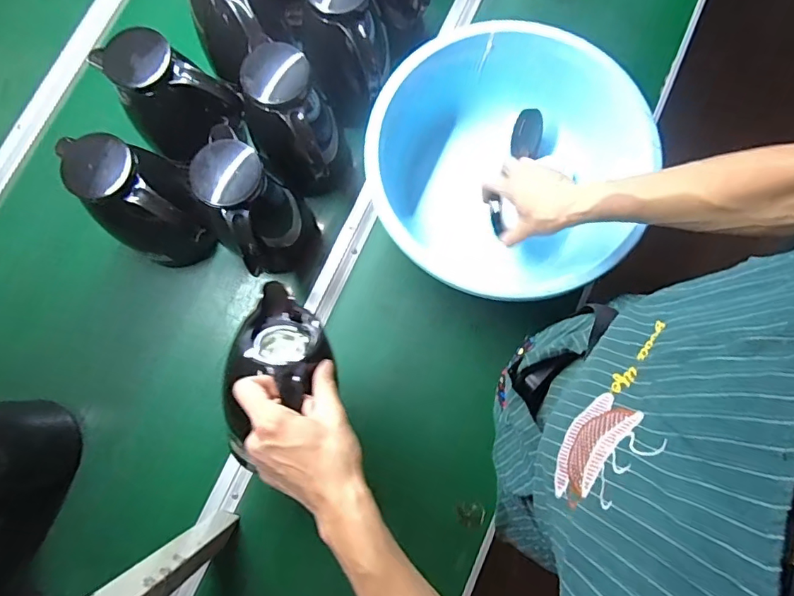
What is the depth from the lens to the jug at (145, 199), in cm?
63.5
